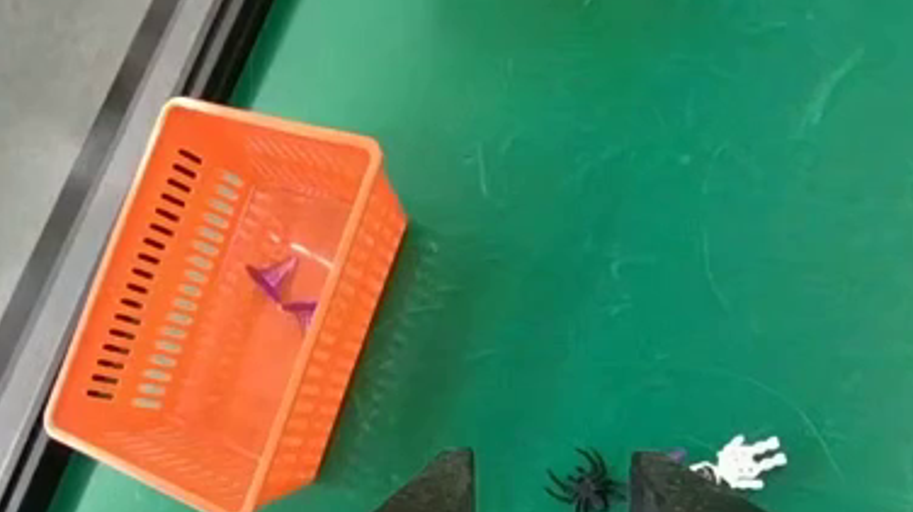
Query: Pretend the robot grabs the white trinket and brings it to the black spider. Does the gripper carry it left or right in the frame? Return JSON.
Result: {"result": "left"}
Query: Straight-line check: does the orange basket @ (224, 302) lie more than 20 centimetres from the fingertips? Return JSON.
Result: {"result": true}
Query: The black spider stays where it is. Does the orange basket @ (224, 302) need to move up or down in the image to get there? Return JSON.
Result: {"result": "down"}
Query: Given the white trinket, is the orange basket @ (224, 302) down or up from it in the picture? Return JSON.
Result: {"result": "up"}
